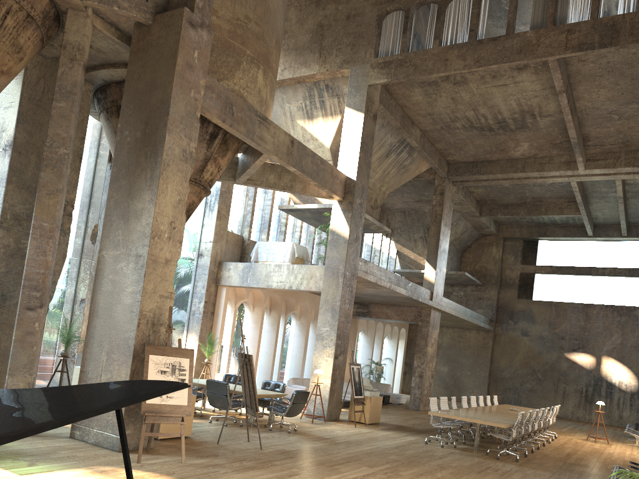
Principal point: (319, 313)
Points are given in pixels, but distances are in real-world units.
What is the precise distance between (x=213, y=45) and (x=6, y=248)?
5.25 m

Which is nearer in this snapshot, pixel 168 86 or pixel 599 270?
pixel 168 86

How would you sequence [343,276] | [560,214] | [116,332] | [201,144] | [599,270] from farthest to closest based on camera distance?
[599,270], [560,214], [343,276], [201,144], [116,332]

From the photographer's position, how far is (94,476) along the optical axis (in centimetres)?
628

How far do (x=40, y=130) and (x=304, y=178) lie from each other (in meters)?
5.54

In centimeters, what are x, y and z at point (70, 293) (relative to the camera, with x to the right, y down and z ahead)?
(-1699, -138, 3746)

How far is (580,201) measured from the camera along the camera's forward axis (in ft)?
70.3

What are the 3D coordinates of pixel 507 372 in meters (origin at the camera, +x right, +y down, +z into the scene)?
(9.54, 2.96, 27.81)

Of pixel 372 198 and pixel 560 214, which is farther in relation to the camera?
pixel 560 214

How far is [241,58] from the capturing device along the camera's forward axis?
418 inches

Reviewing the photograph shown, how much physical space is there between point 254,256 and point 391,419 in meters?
6.40

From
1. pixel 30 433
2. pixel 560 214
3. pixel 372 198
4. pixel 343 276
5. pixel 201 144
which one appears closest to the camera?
pixel 30 433

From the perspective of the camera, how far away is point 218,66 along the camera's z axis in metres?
10.3

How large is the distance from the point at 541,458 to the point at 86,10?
40.0 feet

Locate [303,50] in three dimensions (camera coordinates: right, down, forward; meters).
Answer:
(-0.45, -7.46, 15.55)

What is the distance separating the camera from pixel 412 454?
10.5 m

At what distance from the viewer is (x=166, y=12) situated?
8.20 m

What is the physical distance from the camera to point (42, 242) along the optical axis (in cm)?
799

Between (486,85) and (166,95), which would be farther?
(486,85)

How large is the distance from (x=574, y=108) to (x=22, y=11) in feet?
44.1

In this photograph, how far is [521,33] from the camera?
490 inches

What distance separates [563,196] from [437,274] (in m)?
6.99

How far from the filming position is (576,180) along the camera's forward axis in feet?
63.3
